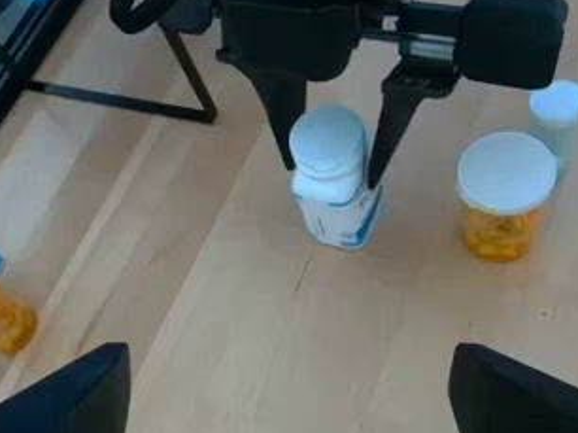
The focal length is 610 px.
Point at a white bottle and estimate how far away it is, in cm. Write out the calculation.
Pixel: (329, 138)
Edge pixels: (294, 189), (365, 169)
Apparent size = √((365 - 294)² + (189 - 169)²) = 74 px
Real size ≈ 3.9 cm
Depth = focal length × real size / apparent size = 610 × 3.9 / 74 = 32.1 cm
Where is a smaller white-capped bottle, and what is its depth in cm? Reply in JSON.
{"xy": [563, 106], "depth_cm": 31.0}
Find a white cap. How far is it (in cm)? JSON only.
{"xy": [505, 165], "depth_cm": 30.1}
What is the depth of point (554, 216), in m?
0.350
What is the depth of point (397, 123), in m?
0.294
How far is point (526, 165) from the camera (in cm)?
29.8
